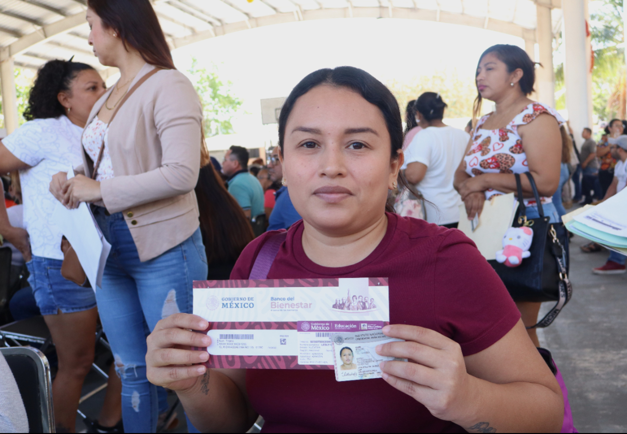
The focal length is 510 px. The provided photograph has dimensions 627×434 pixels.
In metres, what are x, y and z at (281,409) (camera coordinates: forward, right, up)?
(1.21, -0.08, -0.46)

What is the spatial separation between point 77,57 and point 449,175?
24843mm

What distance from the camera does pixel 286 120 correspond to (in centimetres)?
138

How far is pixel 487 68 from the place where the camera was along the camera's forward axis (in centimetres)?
254

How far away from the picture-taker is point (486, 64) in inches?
100

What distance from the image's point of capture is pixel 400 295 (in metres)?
1.14

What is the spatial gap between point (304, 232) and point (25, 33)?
21685 millimetres

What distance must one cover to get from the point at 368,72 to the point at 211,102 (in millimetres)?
34344

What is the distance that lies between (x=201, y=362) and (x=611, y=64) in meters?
23.9

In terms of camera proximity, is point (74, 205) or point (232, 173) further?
point (232, 173)

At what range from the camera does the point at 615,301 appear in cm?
497

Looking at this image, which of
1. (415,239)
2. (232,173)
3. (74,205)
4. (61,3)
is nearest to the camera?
(415,239)

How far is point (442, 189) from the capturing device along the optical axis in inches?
143

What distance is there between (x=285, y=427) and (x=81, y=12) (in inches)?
827

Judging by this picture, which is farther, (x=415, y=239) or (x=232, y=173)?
(x=232, y=173)

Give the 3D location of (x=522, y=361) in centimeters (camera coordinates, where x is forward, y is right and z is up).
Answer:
(109, 45, -31)

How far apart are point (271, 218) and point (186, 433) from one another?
1.82m

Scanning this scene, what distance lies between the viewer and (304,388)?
46.1 inches

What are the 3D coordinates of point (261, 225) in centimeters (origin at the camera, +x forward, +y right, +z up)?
(504, -52, -8)

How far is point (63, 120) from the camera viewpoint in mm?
2516

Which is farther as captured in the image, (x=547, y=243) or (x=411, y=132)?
(x=411, y=132)

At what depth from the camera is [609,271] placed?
20.1 feet

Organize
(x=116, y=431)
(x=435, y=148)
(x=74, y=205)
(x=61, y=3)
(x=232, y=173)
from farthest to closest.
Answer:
(x=61, y=3)
(x=232, y=173)
(x=435, y=148)
(x=116, y=431)
(x=74, y=205)
